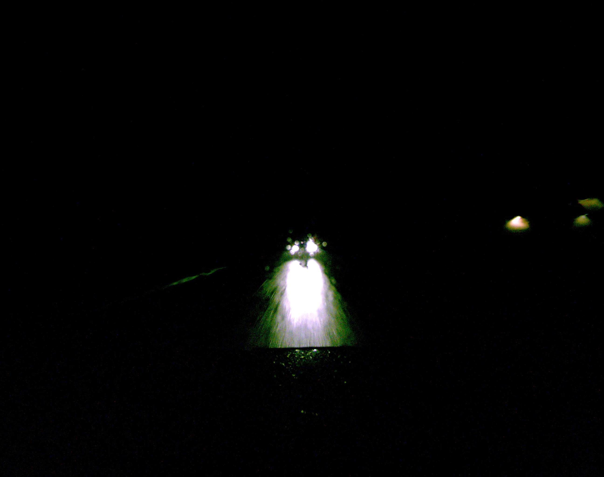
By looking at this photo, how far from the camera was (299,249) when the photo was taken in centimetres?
1866

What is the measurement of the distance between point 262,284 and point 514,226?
6329cm

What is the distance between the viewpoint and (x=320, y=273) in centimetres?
1016

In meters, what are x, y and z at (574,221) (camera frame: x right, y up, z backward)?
(60.51, 4.26, -47.39)

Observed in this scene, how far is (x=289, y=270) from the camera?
37.8 ft

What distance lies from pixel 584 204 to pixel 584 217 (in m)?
28.8

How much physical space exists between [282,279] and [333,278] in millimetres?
2171

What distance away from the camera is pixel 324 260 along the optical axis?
16243mm

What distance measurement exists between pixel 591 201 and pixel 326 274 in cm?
10076

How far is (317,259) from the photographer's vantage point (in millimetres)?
16969

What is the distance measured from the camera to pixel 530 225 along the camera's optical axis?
156 ft

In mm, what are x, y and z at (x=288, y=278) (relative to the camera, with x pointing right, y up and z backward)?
(-645, -1613, -9168)

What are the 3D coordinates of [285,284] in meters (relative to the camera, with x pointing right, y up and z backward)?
(-0.68, -1.64, -7.90)

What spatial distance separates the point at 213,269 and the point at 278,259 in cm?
721

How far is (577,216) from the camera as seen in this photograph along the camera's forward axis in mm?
47356

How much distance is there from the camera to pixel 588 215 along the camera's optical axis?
1862 inches

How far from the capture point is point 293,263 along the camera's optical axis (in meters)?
15.3
